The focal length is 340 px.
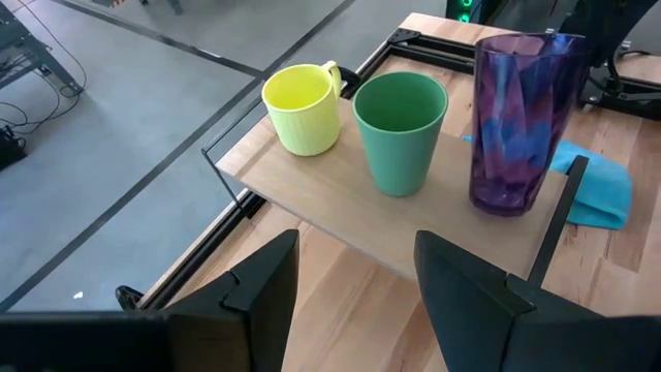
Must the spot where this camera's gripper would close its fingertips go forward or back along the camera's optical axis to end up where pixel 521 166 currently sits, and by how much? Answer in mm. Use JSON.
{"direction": "forward", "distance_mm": 180}

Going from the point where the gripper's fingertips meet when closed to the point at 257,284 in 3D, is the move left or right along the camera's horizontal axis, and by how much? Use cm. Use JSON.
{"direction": "left", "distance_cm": 2.5}

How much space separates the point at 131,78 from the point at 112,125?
0.537 m

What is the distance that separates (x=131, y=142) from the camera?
2157mm

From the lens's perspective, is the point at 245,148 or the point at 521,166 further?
the point at 245,148

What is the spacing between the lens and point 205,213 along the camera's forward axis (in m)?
1.716

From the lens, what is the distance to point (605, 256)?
1.495ft

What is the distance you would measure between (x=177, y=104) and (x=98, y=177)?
0.685 metres

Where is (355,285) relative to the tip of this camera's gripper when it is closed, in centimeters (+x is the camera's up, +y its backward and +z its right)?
(-12.3, -38.0, 2.3)

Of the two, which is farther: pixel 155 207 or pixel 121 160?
pixel 121 160

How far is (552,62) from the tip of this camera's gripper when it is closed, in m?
0.209

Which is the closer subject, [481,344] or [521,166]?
[481,344]

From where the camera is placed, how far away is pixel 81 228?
1799mm

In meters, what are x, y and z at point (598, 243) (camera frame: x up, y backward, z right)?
(-0.077, -0.468, 0.376)

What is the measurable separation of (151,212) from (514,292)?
6.543 ft

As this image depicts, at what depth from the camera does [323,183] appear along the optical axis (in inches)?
16.60

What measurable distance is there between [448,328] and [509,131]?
0.768 feet

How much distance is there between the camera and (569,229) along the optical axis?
48.5cm

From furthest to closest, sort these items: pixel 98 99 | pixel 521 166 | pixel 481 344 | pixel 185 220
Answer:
pixel 98 99
pixel 185 220
pixel 521 166
pixel 481 344

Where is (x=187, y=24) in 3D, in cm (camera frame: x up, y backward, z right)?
(147.8, -298.3, -130.6)

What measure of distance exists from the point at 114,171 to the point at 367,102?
216.9cm

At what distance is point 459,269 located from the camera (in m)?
0.078

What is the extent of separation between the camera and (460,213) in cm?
36.8

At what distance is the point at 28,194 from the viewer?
2016 mm

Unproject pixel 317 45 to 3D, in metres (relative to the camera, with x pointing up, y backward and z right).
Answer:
(1.056, -2.468, -0.113)

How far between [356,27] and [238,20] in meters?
1.091

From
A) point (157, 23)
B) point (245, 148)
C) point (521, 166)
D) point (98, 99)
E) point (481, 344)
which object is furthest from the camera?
point (157, 23)
